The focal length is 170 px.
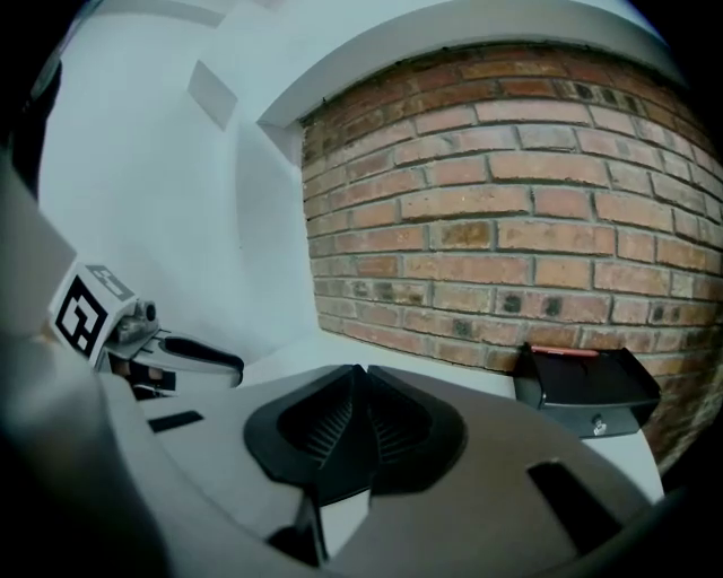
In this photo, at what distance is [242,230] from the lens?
0.367 metres

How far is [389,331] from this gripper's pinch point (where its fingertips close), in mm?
308

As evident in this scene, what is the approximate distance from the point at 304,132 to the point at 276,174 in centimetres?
18.1

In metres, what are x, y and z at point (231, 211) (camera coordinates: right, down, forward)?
(-0.317, -0.176, 0.342)

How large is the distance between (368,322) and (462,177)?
0.374 metres

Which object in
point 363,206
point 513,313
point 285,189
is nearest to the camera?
point 513,313

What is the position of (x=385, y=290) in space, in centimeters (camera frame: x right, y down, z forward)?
(5.8, 1.7, 38.2)

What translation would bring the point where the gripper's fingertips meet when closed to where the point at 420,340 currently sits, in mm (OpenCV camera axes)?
(140, 73, 247)

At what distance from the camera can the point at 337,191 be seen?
15.96 inches

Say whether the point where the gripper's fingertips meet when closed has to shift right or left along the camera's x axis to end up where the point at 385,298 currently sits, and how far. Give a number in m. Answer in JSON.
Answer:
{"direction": "right", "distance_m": 0.065}

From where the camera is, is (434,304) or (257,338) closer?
(434,304)

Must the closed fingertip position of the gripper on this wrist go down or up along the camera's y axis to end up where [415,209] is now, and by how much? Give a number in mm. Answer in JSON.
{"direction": "up", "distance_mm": 198}

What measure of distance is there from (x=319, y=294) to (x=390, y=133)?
46.2 cm

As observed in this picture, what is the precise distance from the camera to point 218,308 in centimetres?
33.9

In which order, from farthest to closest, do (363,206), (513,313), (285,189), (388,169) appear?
(285,189) > (363,206) > (388,169) > (513,313)

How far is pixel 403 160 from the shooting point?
297 mm

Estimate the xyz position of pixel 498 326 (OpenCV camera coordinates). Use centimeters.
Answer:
(25.3, 8.0, 25.7)

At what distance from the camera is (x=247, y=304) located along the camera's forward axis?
1.284 ft

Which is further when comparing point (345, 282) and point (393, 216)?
point (345, 282)

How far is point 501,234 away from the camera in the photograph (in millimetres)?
233

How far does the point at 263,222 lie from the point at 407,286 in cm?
39.7

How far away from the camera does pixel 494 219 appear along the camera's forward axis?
23.4 cm

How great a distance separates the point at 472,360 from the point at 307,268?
0.495m

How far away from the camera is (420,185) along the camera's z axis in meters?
0.293

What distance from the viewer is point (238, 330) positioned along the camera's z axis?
14.77 inches

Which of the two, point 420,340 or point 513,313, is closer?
point 513,313
